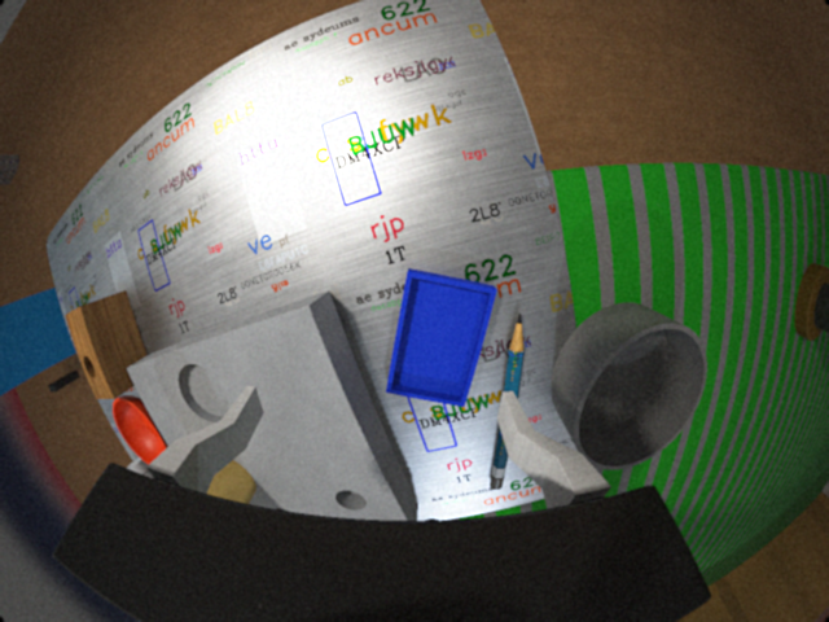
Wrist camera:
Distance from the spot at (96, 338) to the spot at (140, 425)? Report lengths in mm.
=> 136
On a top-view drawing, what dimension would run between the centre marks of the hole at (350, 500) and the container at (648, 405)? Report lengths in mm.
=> 214
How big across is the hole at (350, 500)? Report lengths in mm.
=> 24
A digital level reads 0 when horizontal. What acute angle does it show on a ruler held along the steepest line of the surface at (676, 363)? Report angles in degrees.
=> 90
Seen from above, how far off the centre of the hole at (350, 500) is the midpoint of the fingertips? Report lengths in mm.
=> 132
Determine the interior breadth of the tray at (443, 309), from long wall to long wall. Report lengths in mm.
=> 46
